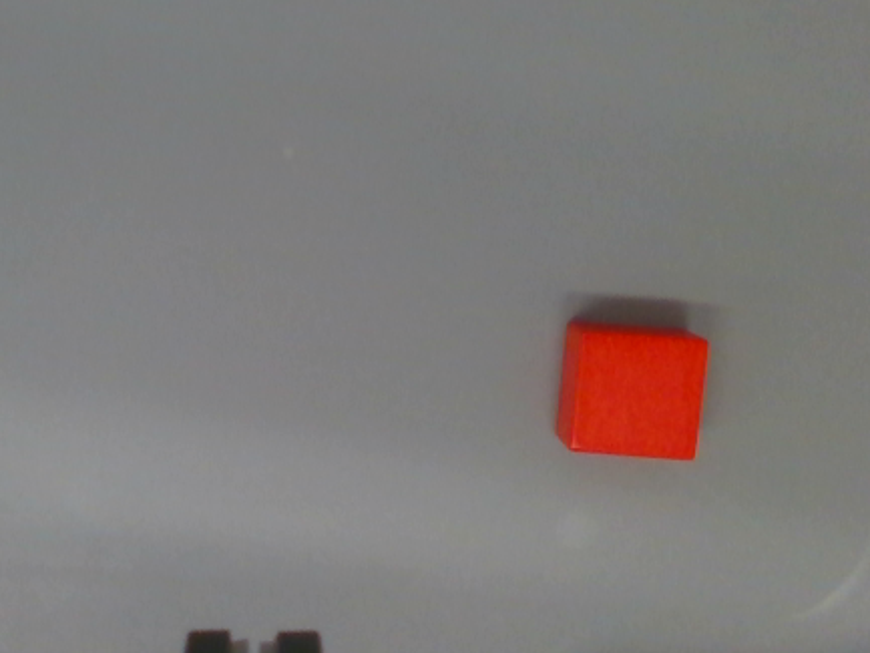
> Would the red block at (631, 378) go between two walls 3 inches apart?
yes
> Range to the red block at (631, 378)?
43.3 centimetres
